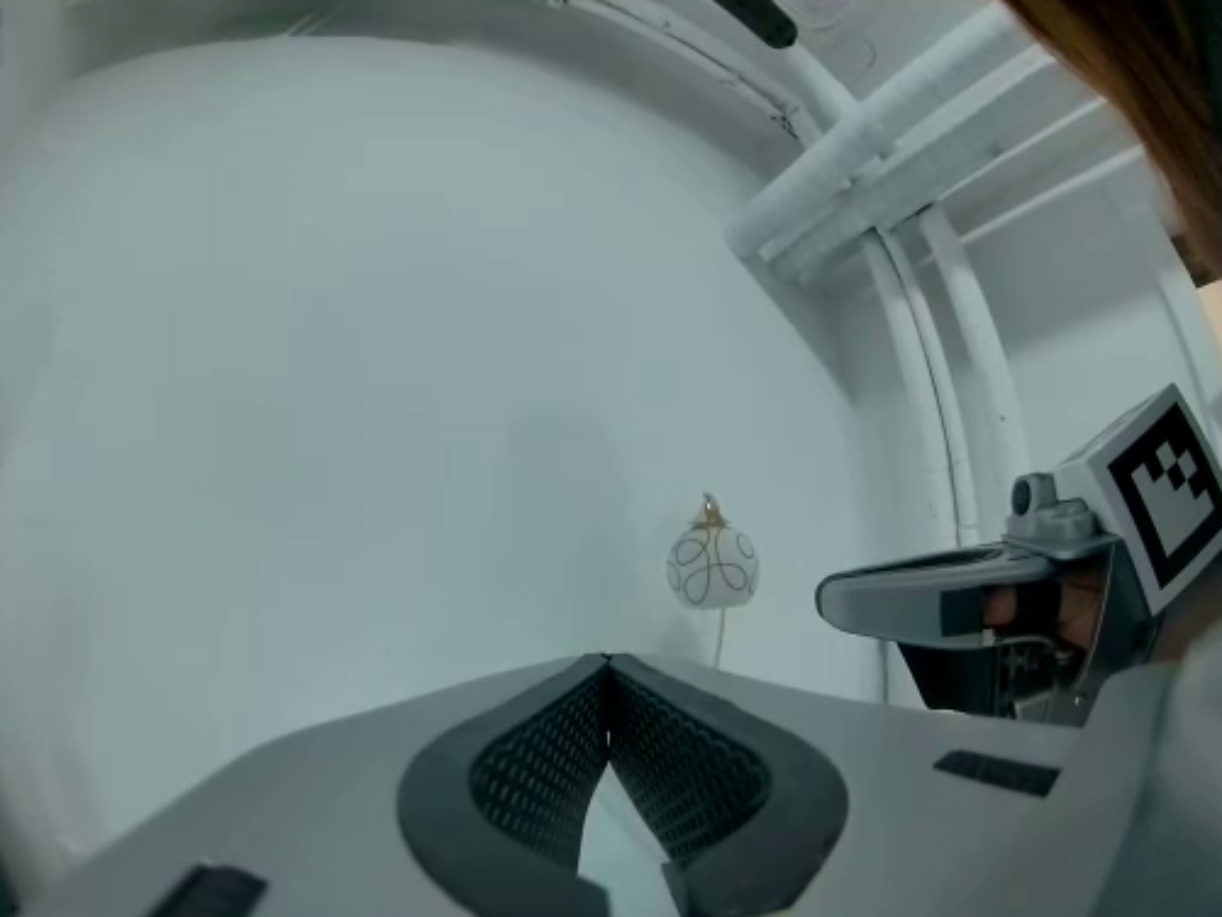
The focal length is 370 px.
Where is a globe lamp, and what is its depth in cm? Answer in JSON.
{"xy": [711, 564], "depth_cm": 45.9}
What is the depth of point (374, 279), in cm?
55.2
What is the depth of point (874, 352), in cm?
110.4
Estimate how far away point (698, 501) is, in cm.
76.0
